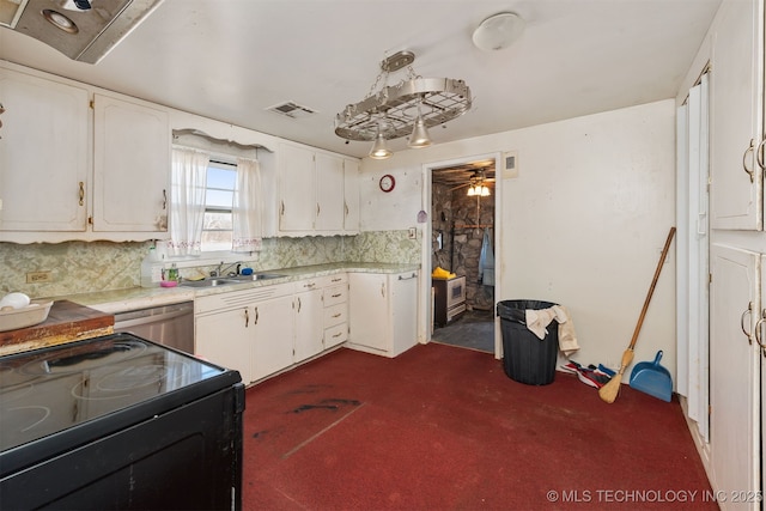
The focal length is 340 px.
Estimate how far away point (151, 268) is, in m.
2.748
